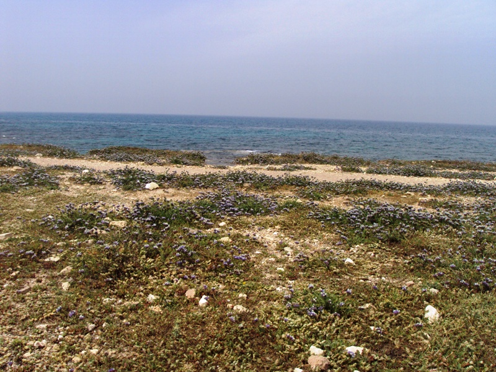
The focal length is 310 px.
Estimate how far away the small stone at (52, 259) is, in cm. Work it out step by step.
Endpoints: (45, 259), (59, 259)
Actual span ≈ 29.5 cm
Apparent span = 59 - 45 = 14 px
Distance from the camera = focal length · actual span / apparent span = 310 · 29.5 / 14 = 653.2 cm
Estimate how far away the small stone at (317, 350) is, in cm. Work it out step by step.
Endpoints: (308, 350), (323, 350)
Actual span ≈ 20.8 cm
Apparent span = 323 - 308 = 15 px
Distance from the camera = focal length · actual span / apparent span = 310 · 20.8 / 15 = 429.9 cm
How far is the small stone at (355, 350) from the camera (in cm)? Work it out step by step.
Endpoints: (345, 349), (363, 351)
Actual span ≈ 25.0 cm
Apparent span = √((363 - 345)² + (351 - 349)²) = 18 px
Distance from the camera = focal length · actual span / apparent span = 310 · 25.0 / 18 = 430.6 cm
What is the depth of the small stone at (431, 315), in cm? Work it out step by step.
Endpoints: (425, 307), (437, 320)
Actual span ≈ 29.2 cm
Apparent span = √((437 - 425)² + (320 - 307)²) = 18 px
Distance from the camera = focal length · actual span / apparent span = 310 · 29.2 / 18 = 502.9 cm
